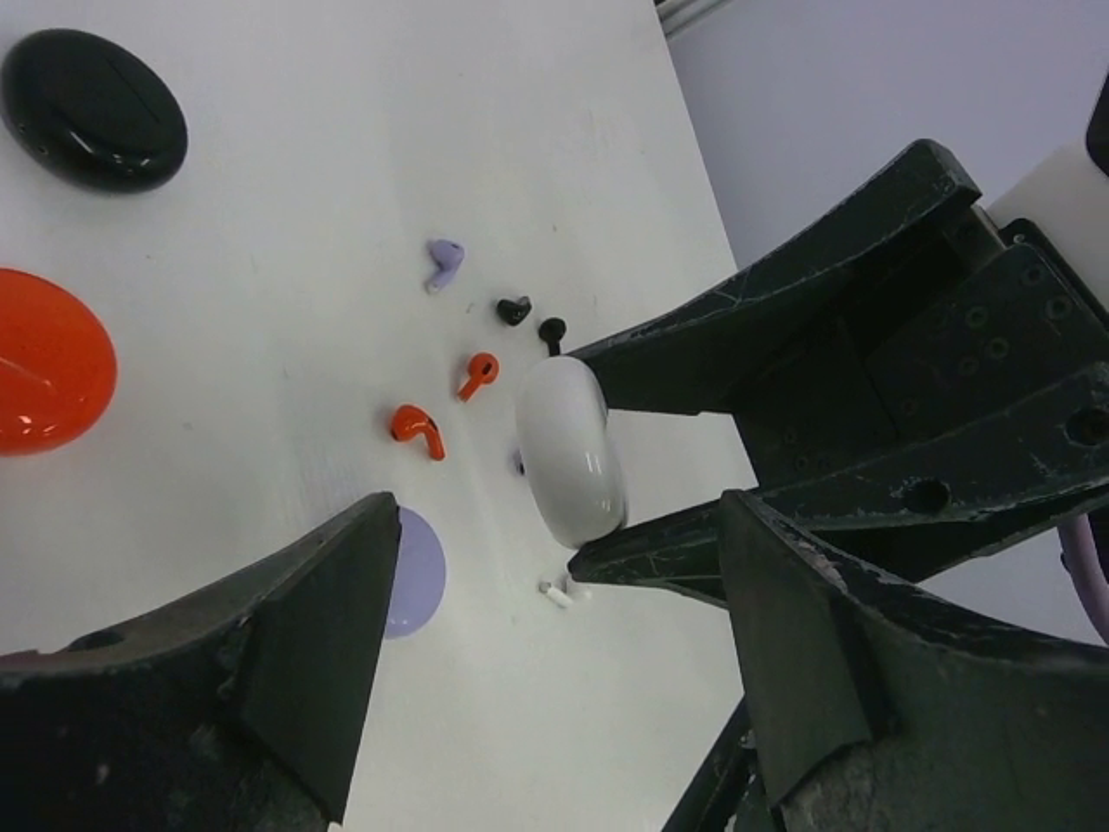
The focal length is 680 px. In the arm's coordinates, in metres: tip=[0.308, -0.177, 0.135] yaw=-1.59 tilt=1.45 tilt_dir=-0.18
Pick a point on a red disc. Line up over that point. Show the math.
Red disc: at (56, 347)
Going straight down, the gripper lands at: (554, 501)
Error right in the image ≈ -0.075 m
Error up in the image ≈ 0.045 m
Image right, in the arm's axes = (cos(yaw), sin(yaw)) = (cos(-1.59), sin(-1.59)) = (-0.019, -1.000)
Image up, in the arm's axes = (-sin(yaw), cos(yaw)) = (1.000, -0.019)
Move = error right × image right + error up × image up = -0.075 × (-0.019, -1.000) + 0.045 × (1.000, -0.019) = (0.046, 0.074) m
Goal = tip + move = (0.308, -0.177) + (0.046, 0.074) = (0.354, -0.103) m
Distance to move = √(0.046² + 0.074²) = 0.087 m
Already lined up (within 0.02 m)? 0.087 ≥ 0.02, so no
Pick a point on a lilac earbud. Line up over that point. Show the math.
Lilac earbud: at (447, 255)
Going straight down, the gripper lands at: (554, 501)
Error right in the image ≈ 0.062 m (measured in the arm's xy plane; from this camera angle, the point appears left of the landing spot)
Error up in the image ≈ 0.176 m
Image right, in the arm's axes = (cos(yaw), sin(yaw)) = (cos(-1.59), sin(-1.59)) = (-0.019, -1.000)
Image up, in the arm's axes = (-sin(yaw), cos(yaw)) = (1.000, -0.019)
Move = error right × image right + error up × image up = 0.062 × (-0.019, -1.000) + 0.176 × (1.000, -0.019) = (0.175, -0.065) m
Goal = tip + move = (0.308, -0.177) + (0.175, -0.065) = (0.483, -0.242) m
Distance to move = √(0.175² + (-0.065)²) = 0.187 m
Already lined up (within 0.02 m)? 0.187 ≥ 0.02, so no
